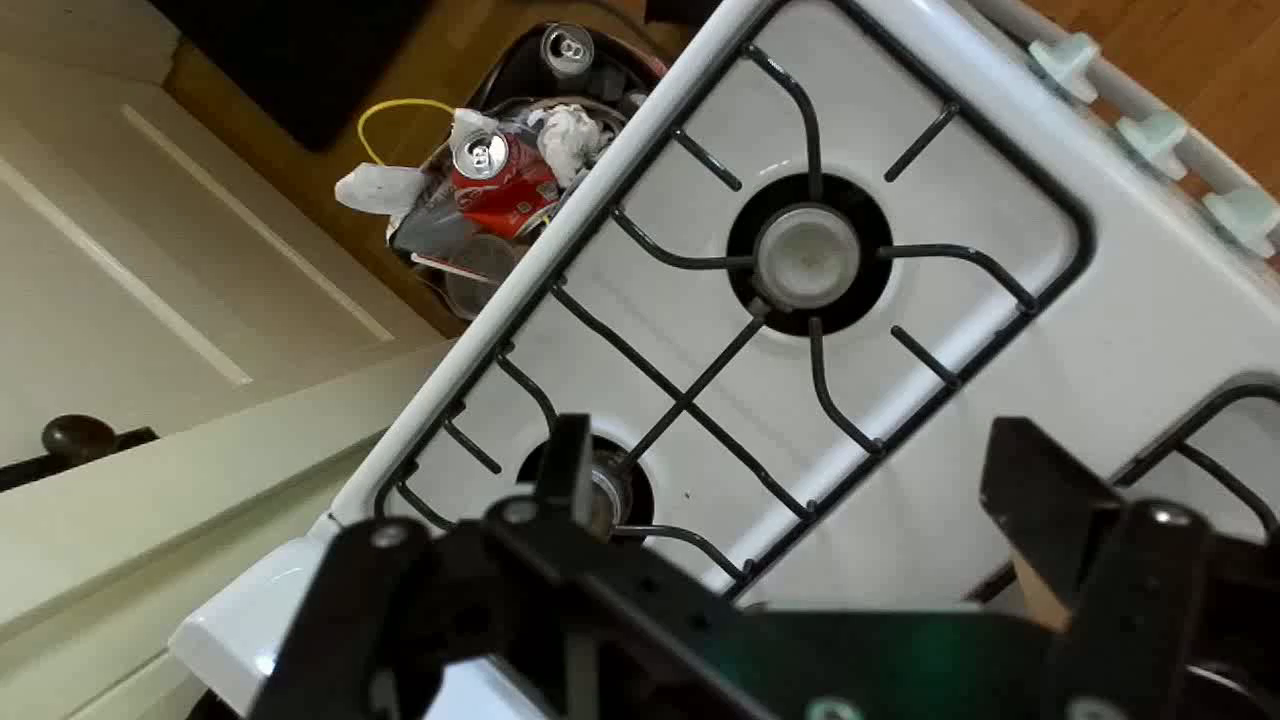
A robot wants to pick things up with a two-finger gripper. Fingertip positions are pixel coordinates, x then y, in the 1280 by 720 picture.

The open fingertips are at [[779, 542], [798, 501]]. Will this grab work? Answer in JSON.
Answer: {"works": false, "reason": "misses"}

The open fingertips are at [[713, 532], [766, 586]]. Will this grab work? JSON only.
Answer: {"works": false, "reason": "finger_hits_object"}

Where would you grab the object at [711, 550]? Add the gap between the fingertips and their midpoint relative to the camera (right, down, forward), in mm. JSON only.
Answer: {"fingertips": [[644, 514], [771, 566]], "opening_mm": 88, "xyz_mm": [40, 115, 478]}

